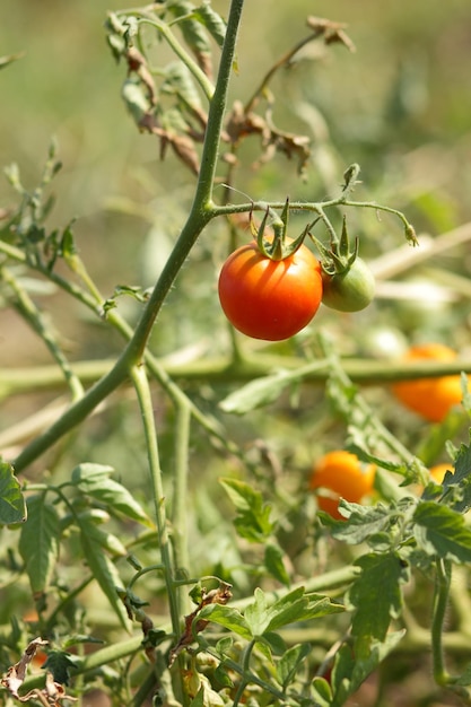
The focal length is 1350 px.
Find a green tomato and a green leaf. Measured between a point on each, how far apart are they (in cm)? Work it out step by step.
Green tomato: pixel (349, 288), depth ≈ 62.4 cm
Green leaf: pixel (103, 572), depth ≈ 66.6 cm
Difference across the image ≈ 18.2 cm
Depth difference = 66.6 − 62.4 = 4.2 cm
Total distance = √(difference across the image² + depth difference²) = √(18.2² + 4.2²) = 18.7 cm
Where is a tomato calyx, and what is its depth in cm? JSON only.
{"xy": [279, 235], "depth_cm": 60.5}
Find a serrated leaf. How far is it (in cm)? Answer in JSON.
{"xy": [375, 598], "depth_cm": 58.7}
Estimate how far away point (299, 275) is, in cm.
60.8
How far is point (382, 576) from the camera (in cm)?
58.7
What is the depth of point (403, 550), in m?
0.61
